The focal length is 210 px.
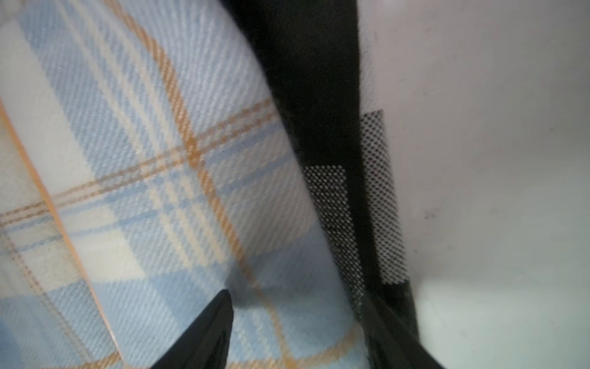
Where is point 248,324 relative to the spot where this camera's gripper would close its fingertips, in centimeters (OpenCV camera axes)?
(-2.3, 1.2, 0.2)

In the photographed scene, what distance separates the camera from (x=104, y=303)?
4.50 inches

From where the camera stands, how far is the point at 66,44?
0.249 feet

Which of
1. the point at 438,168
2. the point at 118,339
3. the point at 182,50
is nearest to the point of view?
the point at 182,50

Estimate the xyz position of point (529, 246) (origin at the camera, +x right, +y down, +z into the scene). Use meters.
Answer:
(0.102, 0.026, 0.090)

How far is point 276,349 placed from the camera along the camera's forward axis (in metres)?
0.10

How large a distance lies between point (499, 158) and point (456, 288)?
6.0 centimetres

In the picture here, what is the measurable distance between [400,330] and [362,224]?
3.8 cm

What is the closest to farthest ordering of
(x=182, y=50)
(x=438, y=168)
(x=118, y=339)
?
(x=182, y=50) → (x=438, y=168) → (x=118, y=339)

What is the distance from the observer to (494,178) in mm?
87

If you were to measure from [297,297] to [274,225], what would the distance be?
0.03m

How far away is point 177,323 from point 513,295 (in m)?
0.17

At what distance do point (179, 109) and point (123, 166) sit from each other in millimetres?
38

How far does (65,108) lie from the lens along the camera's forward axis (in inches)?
3.30

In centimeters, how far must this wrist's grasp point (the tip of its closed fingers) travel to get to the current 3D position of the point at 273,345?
2.3

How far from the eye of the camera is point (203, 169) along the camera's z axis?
0.08 metres

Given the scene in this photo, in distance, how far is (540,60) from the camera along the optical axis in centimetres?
7.6

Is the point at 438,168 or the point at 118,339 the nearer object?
the point at 438,168

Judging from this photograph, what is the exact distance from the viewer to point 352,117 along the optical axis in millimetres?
82

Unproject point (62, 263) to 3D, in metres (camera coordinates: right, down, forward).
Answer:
(-0.127, 0.041, 0.113)

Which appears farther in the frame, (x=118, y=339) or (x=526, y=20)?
(x=118, y=339)

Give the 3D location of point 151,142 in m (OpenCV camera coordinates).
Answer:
(-0.057, -0.015, 0.081)

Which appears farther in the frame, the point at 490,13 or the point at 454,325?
the point at 454,325

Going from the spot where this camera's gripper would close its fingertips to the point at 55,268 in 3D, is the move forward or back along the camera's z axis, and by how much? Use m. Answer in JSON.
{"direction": "forward", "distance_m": 0.019}

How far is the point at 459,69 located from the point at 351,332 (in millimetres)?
113

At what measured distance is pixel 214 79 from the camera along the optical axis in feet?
0.23

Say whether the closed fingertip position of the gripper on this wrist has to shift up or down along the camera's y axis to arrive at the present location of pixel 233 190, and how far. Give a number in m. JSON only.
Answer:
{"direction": "up", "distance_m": 0.048}
